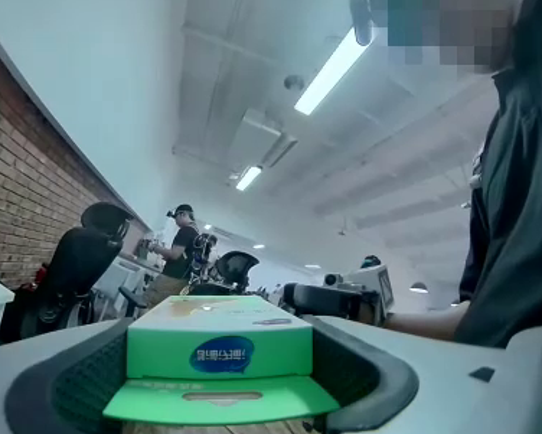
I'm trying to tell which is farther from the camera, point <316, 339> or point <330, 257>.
point <330, 257>
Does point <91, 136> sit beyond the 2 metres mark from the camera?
no
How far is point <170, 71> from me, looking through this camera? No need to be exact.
approx. 2.0 metres
